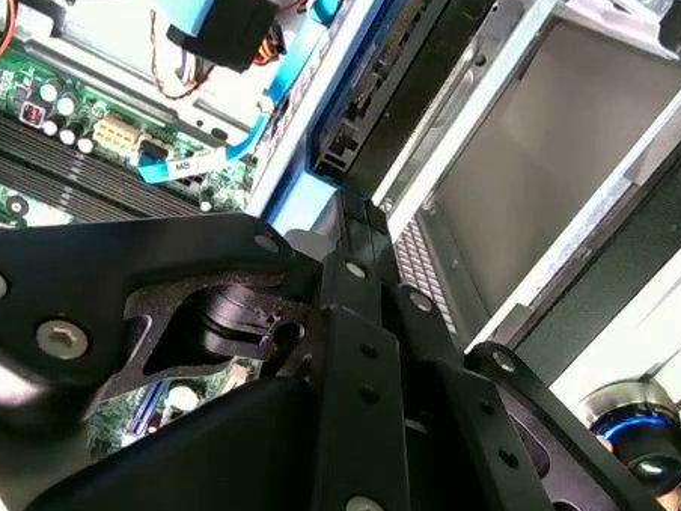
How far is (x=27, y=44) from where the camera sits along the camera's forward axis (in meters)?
0.284

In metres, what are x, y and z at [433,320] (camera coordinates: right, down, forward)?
(0.019, 0.013, 0.125)

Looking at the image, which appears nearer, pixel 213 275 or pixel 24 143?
pixel 213 275

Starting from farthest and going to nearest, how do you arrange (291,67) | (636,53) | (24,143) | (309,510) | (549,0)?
(24,143), (291,67), (636,53), (549,0), (309,510)

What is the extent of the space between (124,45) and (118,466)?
272 mm

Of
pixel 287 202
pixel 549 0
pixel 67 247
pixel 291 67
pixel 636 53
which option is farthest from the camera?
pixel 291 67

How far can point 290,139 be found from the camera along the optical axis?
172mm

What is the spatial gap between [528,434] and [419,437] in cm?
3.1

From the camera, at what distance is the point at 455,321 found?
23.1cm

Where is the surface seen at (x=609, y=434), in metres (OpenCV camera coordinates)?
(0.179, 0.120, 0.401)

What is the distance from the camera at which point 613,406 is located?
412 millimetres

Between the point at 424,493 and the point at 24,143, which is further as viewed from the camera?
the point at 24,143

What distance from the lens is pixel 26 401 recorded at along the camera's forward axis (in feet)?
0.214

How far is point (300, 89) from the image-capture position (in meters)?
0.202

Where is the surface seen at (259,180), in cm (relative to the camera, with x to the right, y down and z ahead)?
(-2.5, -2.3, 18.4)

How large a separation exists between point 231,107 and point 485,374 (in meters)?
0.229

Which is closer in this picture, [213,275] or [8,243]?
[8,243]

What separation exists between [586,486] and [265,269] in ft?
0.218

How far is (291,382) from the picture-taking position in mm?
90

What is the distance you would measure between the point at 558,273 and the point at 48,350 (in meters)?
0.142

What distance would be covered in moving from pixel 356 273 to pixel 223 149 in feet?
0.500

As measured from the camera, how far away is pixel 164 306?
0.318 ft

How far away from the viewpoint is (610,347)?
40.3 cm
